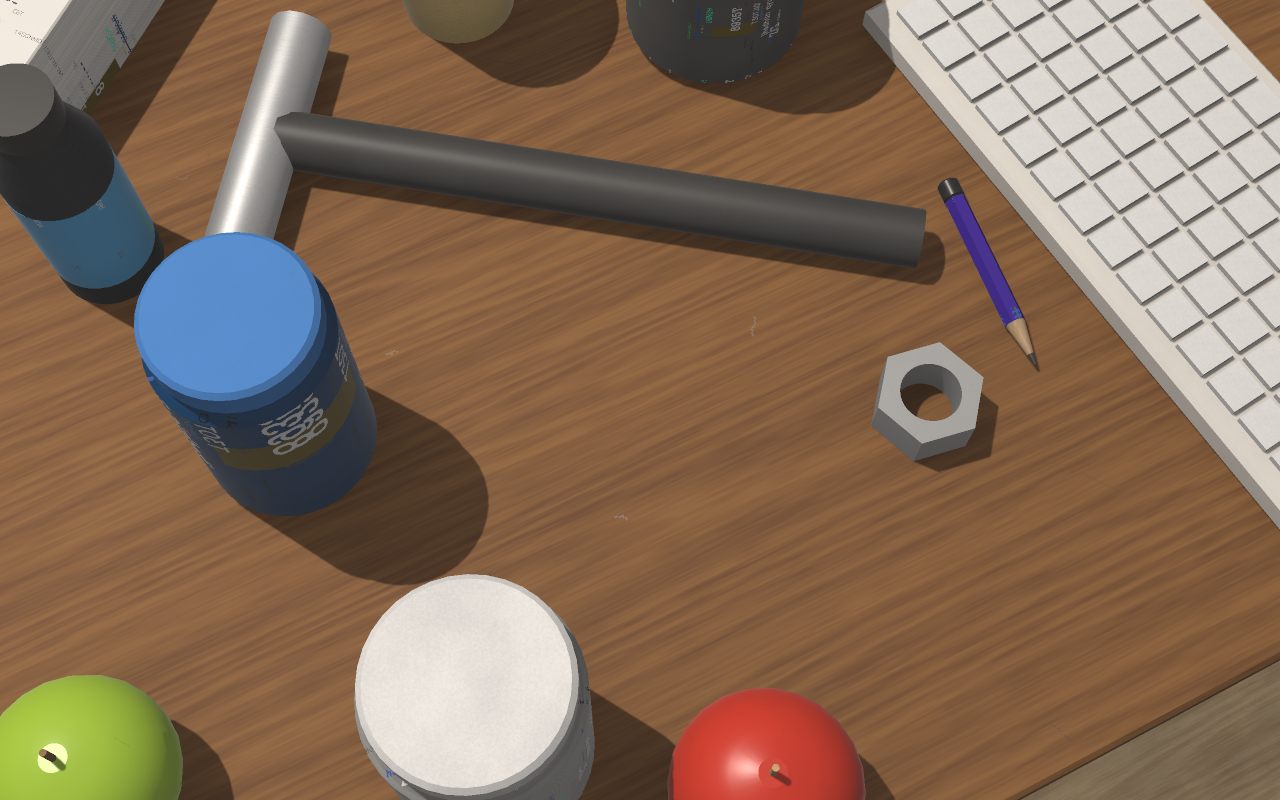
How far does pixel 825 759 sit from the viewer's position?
55.3 centimetres

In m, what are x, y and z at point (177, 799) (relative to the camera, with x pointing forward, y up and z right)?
(0.586, -0.143, -0.165)

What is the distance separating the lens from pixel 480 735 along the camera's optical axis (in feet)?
1.639

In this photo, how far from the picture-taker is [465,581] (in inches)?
20.38

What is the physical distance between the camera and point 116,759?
55.3 cm

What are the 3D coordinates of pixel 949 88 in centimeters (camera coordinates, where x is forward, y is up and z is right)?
(70.6, 13.4, 13.3)

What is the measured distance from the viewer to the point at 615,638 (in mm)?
629

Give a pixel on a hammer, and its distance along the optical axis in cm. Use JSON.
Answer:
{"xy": [517, 172], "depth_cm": 67.7}

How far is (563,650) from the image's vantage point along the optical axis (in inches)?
20.06

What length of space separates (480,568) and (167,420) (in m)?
0.142

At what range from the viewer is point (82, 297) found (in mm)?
679

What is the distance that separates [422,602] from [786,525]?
0.183 metres

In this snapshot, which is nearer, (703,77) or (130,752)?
(130,752)

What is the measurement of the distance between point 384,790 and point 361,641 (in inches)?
2.26

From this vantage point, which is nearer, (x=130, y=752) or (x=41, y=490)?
(x=130, y=752)

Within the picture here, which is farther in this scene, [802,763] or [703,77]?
[703,77]

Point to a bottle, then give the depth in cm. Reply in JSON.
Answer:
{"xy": [72, 191], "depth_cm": 60.2}

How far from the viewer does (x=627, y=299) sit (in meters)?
0.683

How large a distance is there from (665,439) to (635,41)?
18.6cm
